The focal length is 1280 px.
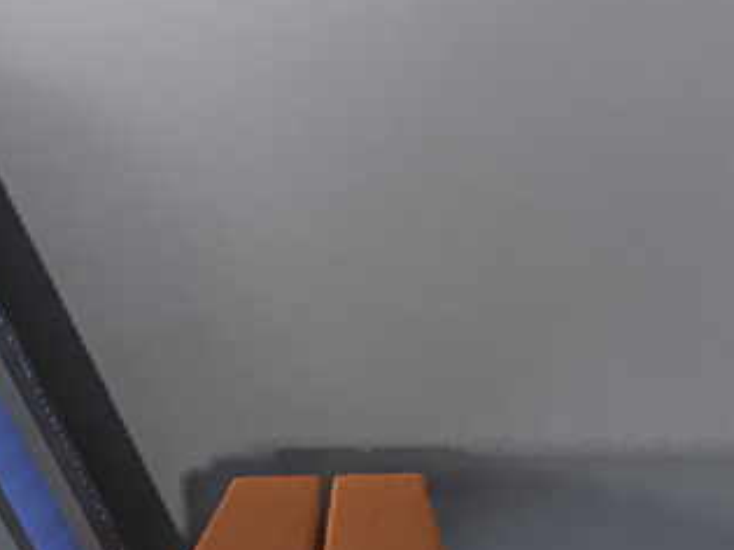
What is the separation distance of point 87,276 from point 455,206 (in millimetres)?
33

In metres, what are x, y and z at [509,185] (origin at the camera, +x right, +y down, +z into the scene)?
(0.012, -0.008, 0.108)

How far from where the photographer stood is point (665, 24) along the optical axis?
10.1 cm

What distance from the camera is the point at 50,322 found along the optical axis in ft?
0.384

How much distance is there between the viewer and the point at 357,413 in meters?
0.118

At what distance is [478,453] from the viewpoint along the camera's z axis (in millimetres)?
118

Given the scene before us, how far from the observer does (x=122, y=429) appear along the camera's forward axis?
0.121 metres

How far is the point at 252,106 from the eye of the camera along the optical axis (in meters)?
0.107

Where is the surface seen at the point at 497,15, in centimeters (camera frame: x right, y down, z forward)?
(1.1, -2.1, 10.2)

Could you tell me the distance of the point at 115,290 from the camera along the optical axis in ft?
0.378

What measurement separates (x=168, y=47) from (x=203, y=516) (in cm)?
4.5

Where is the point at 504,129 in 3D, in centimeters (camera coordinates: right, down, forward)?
(1.1, -1.2, 10.6)

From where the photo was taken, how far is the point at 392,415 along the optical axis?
0.118 metres

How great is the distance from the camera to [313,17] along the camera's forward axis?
0.341 ft

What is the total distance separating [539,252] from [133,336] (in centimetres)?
3.7
